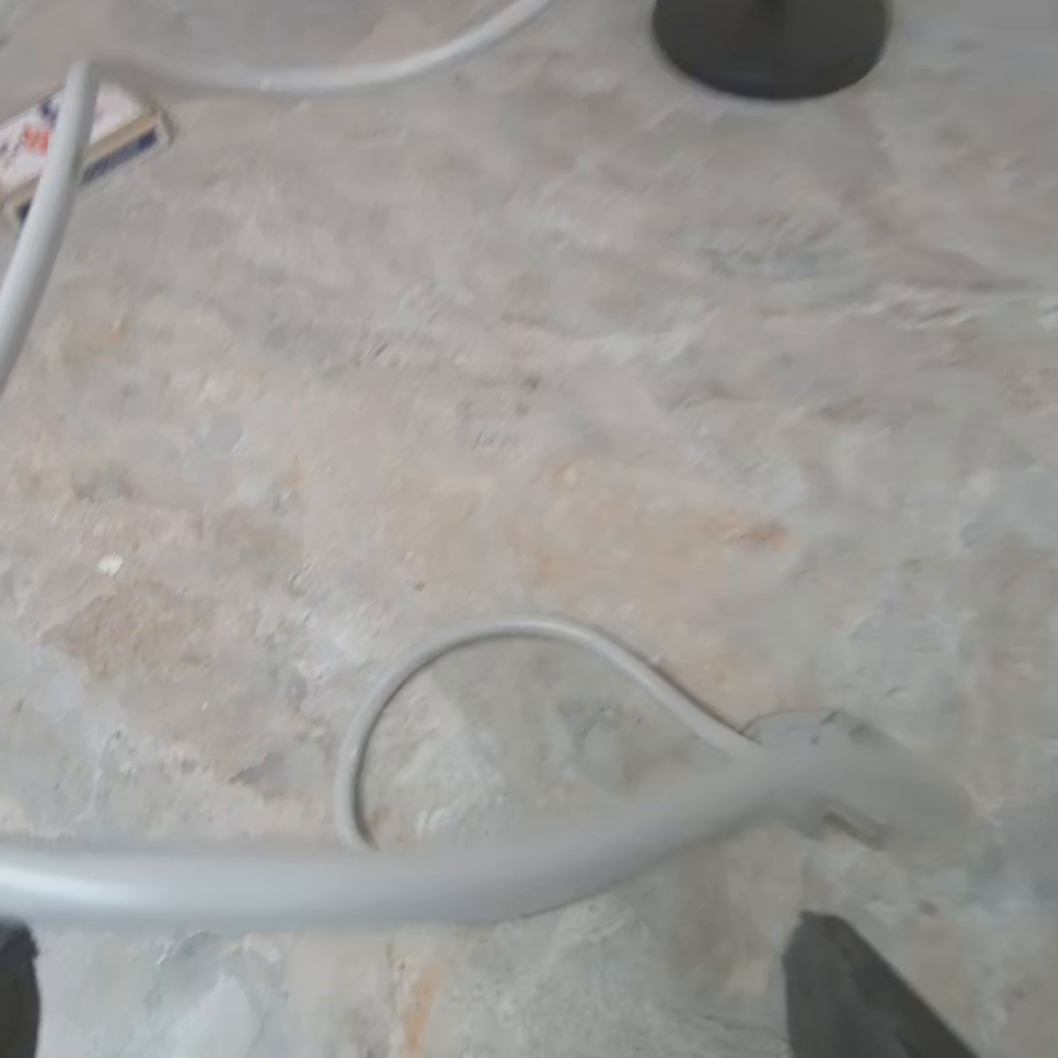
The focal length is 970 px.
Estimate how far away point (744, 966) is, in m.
0.272
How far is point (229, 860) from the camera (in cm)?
30.1
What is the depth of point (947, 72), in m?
0.470
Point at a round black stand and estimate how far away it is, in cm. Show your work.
Position in the image: (762, 41)
Opposite edges: (654, 10), (888, 28)
Span in the image = sqrt((888 - 654)^2 + (28 - 10)^2) = 235 px
Physical span: about 11.3 cm
Depth = focal length * physical span / span in the image = 970 * 11.3 / 235 = 46.6 cm
